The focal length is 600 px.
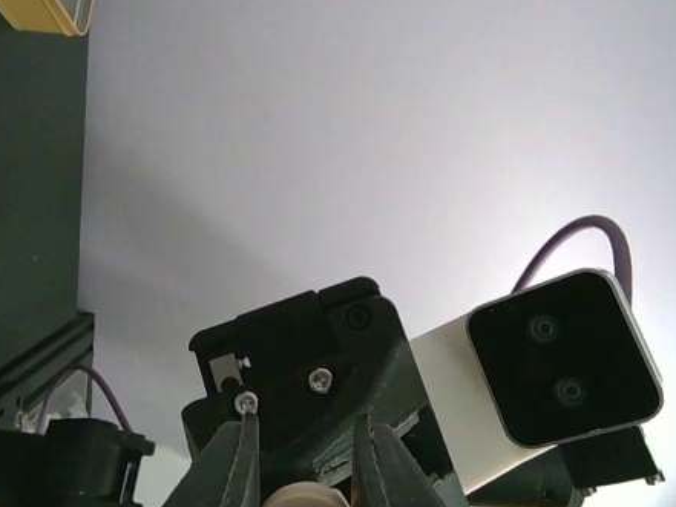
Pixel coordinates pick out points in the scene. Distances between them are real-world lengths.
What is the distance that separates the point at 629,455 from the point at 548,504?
0.272ft

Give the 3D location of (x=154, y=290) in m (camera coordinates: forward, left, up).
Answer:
(0.758, 0.236, -0.047)

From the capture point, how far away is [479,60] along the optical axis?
0.72m

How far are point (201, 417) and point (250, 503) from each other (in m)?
0.10

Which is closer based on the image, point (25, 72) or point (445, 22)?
point (25, 72)

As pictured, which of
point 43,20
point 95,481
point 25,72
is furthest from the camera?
point 25,72

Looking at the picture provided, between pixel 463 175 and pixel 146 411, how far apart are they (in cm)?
51.2

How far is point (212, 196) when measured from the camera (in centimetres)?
74.2

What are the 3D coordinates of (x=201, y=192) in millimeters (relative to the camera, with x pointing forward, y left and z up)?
(740, 171, 77)

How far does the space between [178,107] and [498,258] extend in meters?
0.44

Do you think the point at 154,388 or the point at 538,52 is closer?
the point at 538,52

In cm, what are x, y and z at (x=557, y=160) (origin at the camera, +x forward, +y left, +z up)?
(73.9, -26.4, 11.3)

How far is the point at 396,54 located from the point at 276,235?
26.3 centimetres

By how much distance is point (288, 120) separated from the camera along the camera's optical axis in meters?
0.73

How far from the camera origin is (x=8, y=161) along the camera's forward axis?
0.51 m

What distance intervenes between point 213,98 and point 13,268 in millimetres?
312

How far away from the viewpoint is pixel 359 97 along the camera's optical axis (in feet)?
2.39

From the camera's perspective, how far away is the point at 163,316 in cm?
76.6

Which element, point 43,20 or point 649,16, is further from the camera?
point 649,16

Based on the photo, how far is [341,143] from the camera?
73.5 centimetres

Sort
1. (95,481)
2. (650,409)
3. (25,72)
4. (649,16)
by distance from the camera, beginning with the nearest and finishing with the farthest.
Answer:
(650,409) < (95,481) < (25,72) < (649,16)

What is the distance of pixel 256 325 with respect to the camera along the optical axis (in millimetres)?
193

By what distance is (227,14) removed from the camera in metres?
0.71
